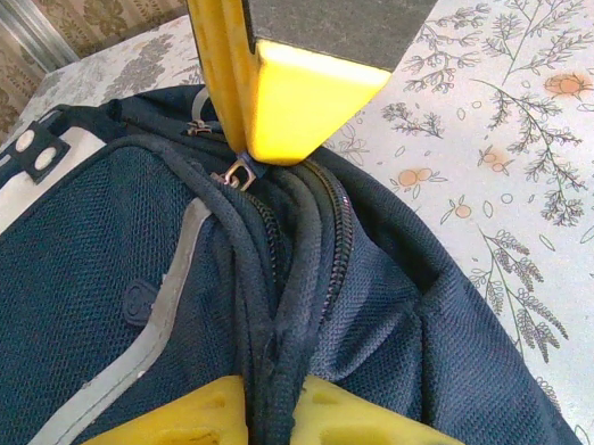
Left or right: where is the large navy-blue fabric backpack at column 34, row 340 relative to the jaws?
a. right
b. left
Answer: b.
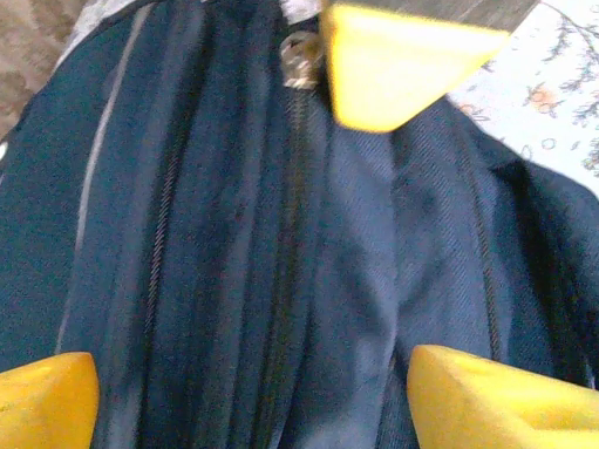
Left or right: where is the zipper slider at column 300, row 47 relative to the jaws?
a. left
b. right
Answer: b.
